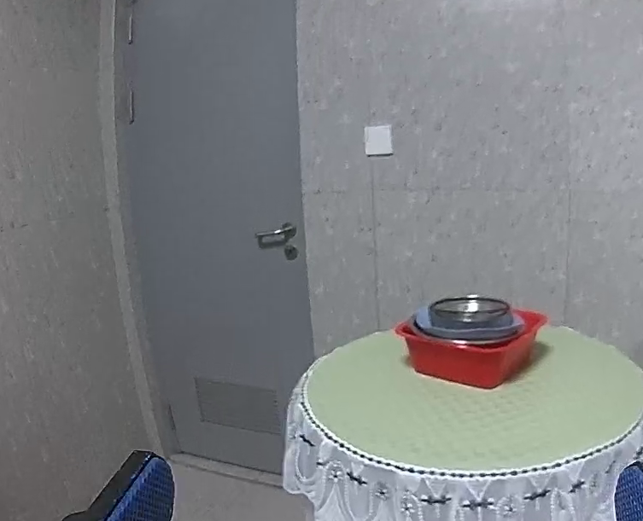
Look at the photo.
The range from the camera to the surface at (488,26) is 1.51 m.
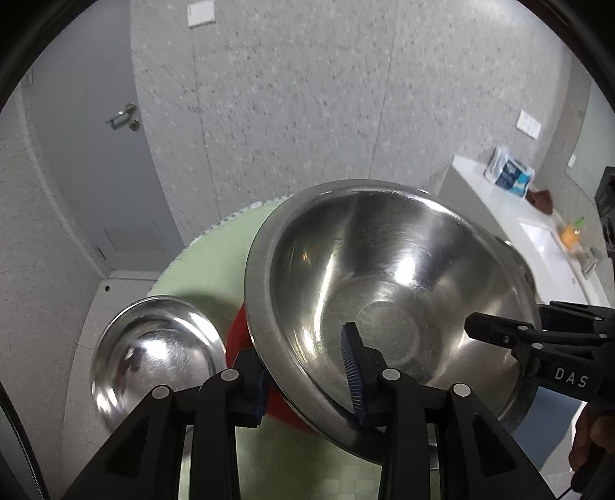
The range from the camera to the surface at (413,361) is 0.19 m.
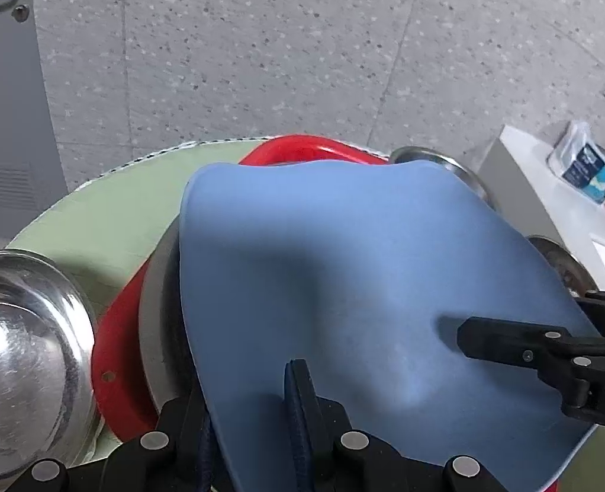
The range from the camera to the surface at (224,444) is 0.10 m.
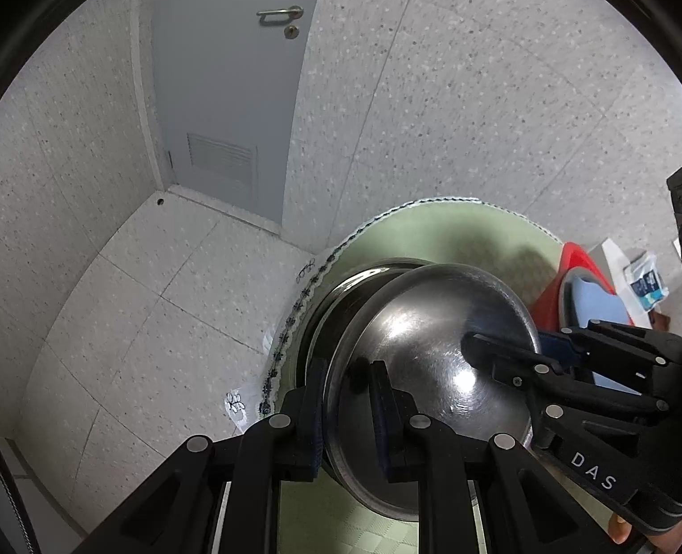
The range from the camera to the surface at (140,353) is 0.98 m.
